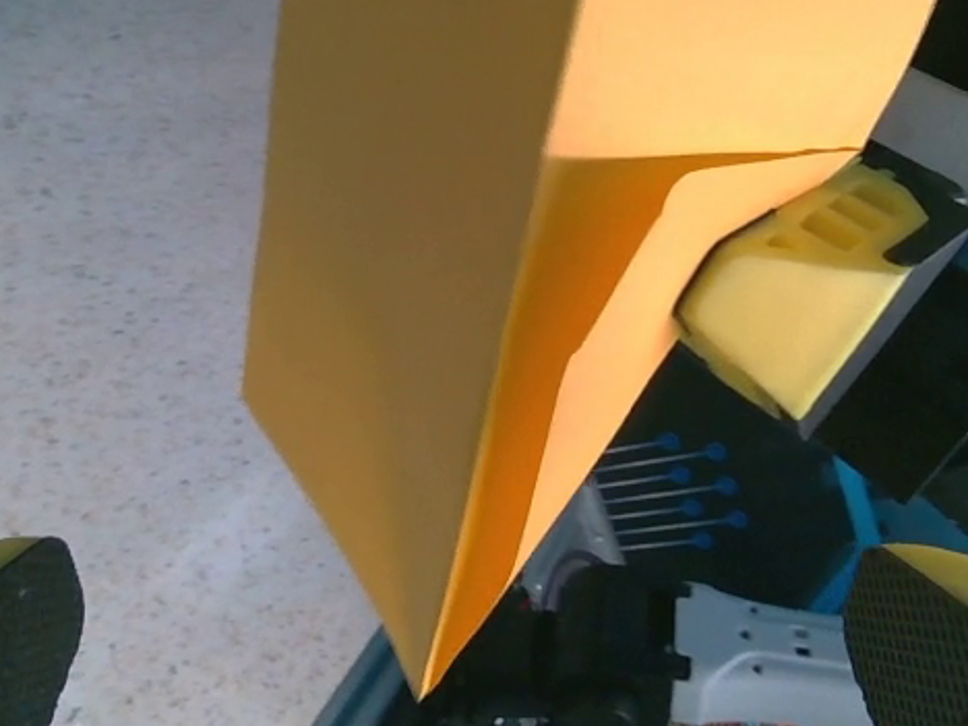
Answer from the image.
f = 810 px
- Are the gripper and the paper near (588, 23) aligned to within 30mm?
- No.
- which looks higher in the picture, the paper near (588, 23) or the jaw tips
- The paper near (588, 23).
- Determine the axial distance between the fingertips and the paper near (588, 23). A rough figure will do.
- 29mm.
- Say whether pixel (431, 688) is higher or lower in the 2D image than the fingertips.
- Lower.
